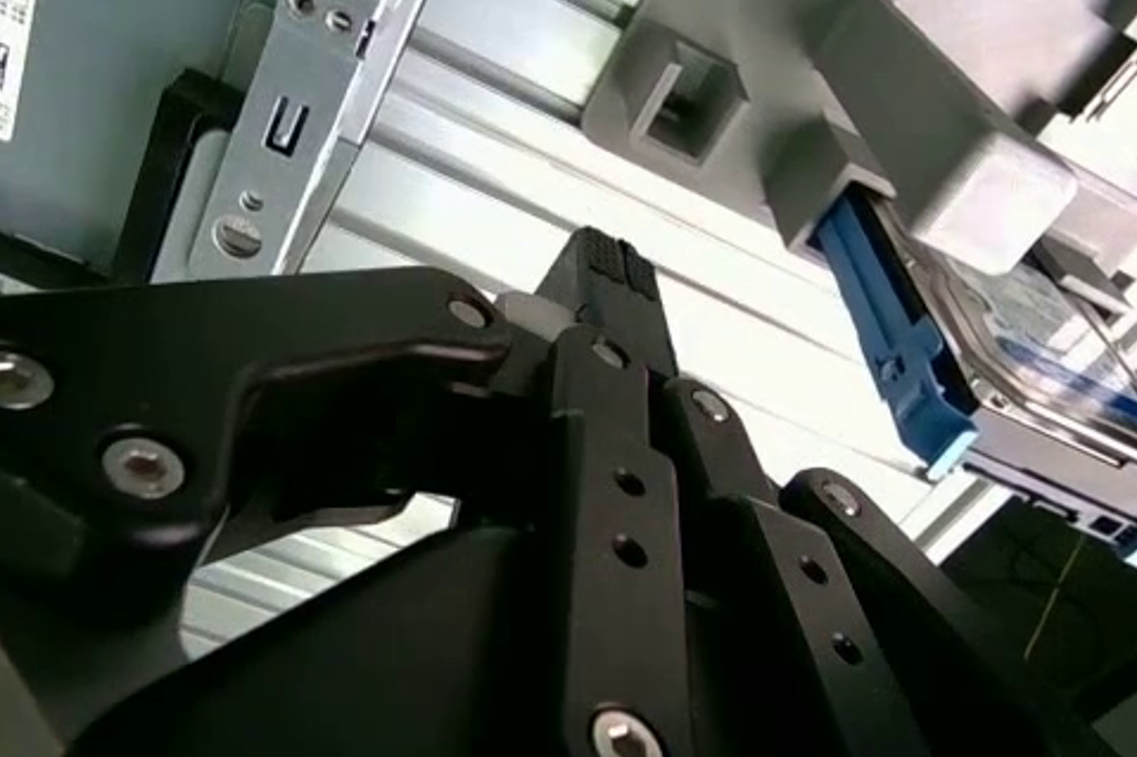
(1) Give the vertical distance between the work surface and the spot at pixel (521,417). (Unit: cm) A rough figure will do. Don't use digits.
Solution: Twenty-five centimetres.
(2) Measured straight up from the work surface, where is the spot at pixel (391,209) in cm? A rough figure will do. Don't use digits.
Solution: Zero centimetres.
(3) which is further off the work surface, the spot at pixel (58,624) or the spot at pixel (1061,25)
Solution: The spot at pixel (58,624).
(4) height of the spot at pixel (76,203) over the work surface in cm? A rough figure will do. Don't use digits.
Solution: Sixteen centimetres.
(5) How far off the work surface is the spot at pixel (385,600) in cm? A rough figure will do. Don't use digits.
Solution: Twenty-eight centimetres.
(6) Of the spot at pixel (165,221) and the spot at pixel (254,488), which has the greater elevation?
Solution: The spot at pixel (254,488).
